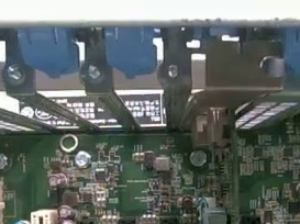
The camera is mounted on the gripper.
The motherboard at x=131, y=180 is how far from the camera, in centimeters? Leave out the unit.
21.9
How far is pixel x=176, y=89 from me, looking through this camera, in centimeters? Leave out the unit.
11.9
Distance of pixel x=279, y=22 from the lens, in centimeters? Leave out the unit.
7.4
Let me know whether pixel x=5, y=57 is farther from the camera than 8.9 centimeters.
yes
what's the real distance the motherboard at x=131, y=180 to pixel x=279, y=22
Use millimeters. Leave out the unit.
157
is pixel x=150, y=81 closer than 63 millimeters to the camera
no
